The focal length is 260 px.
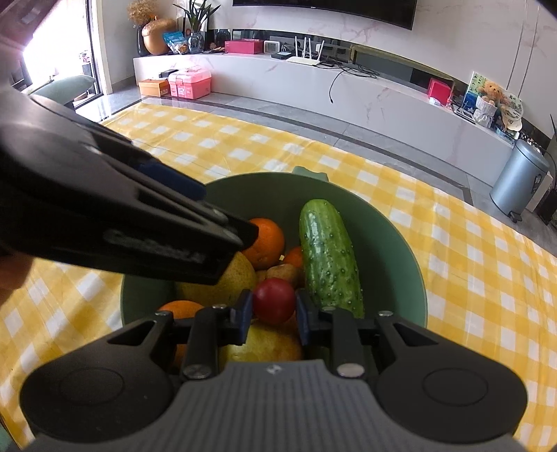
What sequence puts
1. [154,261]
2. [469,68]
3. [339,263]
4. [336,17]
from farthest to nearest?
[336,17], [469,68], [339,263], [154,261]

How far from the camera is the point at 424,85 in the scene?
129.5 centimetres

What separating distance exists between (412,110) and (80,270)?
1.571 metres

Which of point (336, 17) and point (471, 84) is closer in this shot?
point (471, 84)

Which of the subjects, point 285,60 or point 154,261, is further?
point 285,60

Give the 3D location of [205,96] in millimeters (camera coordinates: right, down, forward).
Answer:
(-498, -997, 1654)

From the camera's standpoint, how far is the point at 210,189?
0.204 m

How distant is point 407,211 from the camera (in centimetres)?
32.1

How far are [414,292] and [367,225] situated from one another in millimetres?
69

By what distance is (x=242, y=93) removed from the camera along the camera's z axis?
5.320ft

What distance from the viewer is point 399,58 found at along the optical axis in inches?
48.73

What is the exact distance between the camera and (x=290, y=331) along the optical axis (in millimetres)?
155

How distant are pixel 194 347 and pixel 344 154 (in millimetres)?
399

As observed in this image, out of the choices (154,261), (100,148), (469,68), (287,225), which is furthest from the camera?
(469,68)

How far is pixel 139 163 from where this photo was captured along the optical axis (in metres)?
0.133

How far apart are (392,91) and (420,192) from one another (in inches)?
46.86

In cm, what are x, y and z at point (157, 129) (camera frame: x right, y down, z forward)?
(-22.6, -20.3, 43.9)

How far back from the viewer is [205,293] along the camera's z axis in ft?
0.542

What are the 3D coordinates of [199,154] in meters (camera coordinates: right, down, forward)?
(-0.116, -0.124, 0.378)

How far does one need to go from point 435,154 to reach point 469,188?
0.295 m

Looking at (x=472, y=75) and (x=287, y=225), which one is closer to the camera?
(x=287, y=225)

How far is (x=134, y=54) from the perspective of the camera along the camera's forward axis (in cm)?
183.9

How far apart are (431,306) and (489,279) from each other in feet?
0.394
